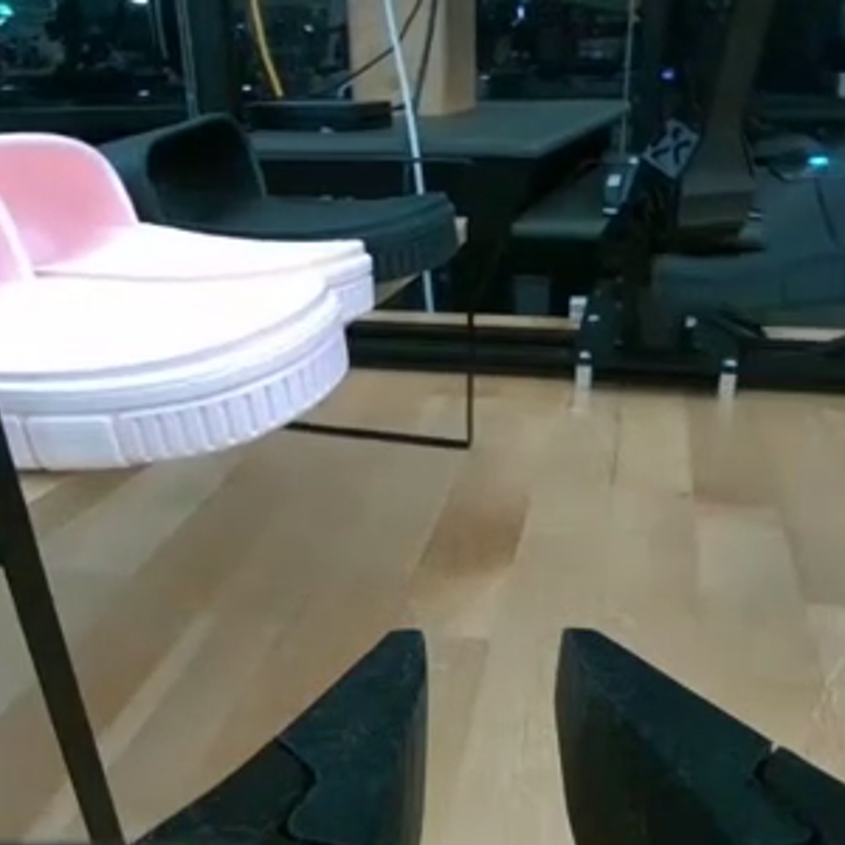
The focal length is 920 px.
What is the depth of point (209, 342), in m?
0.219
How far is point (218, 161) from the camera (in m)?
0.433
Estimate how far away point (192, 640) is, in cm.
42.4
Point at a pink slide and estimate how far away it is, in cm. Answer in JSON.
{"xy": [147, 370], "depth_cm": 21.5}
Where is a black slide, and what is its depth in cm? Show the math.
Pixel: (190, 170)
Endpoints: (102, 147), (457, 238)
Size in pixels = √((457 - 102)² + (238 - 147)²) = 366 px
Real size ≈ 16.1 cm
Distance = focal length × real size / size in pixels = 920 × 16.1 / 366 = 40.5 cm
